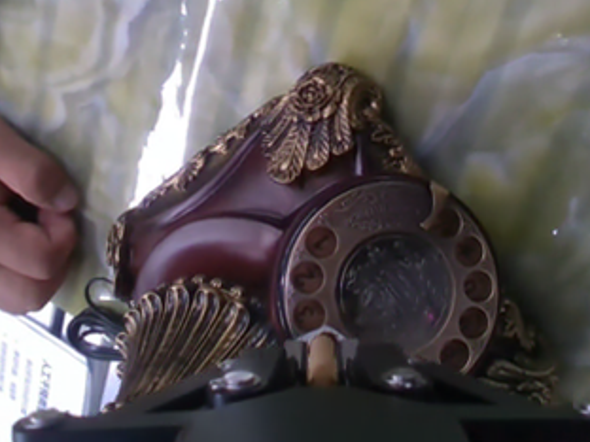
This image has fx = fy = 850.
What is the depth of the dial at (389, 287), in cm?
31.9
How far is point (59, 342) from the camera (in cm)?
53.8
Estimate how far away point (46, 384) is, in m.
0.56
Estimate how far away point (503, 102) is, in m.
0.36
